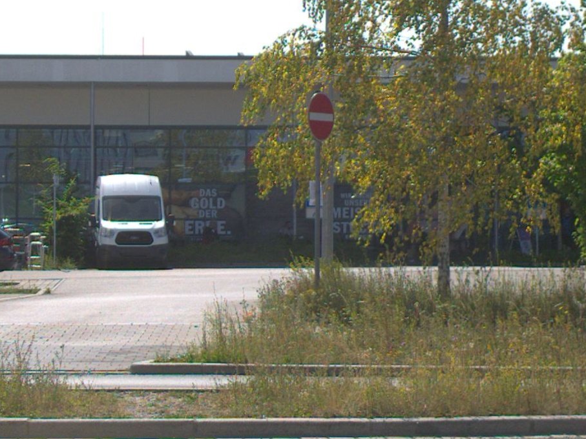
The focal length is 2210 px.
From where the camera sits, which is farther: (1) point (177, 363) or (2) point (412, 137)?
(2) point (412, 137)

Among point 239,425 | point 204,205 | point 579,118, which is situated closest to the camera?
point 239,425

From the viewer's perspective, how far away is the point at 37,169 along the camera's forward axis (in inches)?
2899

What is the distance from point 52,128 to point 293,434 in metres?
60.4

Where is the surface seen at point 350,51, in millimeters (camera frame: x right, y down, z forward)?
(746, -2161, 28640)

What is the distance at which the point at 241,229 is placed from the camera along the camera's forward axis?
7415 centimetres

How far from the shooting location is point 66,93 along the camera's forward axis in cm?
7369

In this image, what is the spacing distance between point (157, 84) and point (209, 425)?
60324mm

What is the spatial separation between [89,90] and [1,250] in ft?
71.8

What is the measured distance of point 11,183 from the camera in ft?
242

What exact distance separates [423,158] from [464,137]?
1.35 meters

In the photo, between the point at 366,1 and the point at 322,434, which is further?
the point at 366,1

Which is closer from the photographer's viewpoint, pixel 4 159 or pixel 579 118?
pixel 579 118

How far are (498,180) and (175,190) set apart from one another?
36.3m

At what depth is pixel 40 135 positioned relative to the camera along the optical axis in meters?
73.6

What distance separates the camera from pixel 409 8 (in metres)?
28.4

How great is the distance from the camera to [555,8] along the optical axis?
2802cm

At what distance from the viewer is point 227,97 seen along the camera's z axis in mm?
74048

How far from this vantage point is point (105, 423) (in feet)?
45.5

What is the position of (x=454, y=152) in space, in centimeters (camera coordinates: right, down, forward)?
(202, -84, 2785)

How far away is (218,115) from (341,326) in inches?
2050

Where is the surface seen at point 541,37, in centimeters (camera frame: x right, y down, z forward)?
(308, -225, 2761)

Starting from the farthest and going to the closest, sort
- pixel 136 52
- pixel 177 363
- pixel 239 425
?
1. pixel 136 52
2. pixel 177 363
3. pixel 239 425
